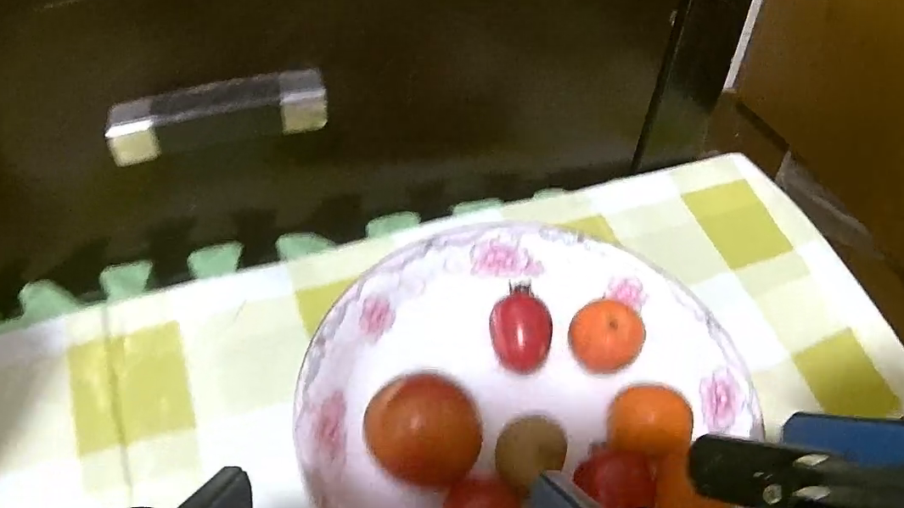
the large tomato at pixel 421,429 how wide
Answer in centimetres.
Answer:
4 centimetres or so.
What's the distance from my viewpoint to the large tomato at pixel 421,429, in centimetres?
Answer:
It's 21 centimetres away.
